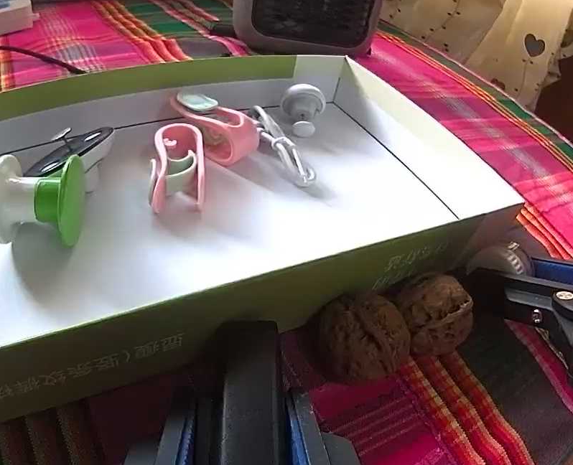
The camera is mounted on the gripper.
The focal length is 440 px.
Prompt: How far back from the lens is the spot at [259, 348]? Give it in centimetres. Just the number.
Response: 11.5

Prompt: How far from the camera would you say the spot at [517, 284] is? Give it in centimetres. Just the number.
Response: 15.7

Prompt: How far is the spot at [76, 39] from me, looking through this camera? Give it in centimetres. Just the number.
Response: 31.9

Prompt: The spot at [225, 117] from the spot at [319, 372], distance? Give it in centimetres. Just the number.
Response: 13.0

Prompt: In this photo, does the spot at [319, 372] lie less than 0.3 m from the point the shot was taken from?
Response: Yes.

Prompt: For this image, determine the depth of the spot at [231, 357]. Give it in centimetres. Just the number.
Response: 11.1

